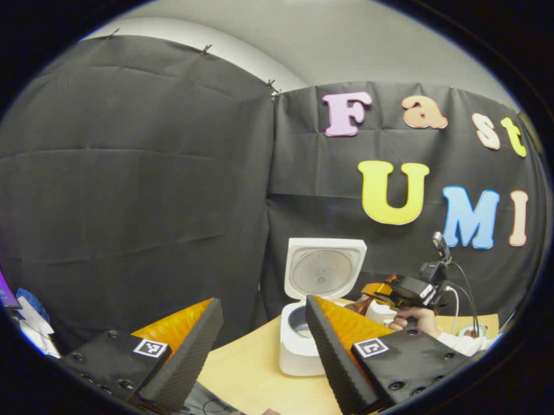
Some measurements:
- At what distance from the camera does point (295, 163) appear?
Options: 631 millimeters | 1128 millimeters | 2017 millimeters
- 1128 millimeters
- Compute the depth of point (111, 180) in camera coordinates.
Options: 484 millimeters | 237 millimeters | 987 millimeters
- 484 millimeters
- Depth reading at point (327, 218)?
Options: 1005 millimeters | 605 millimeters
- 1005 millimeters
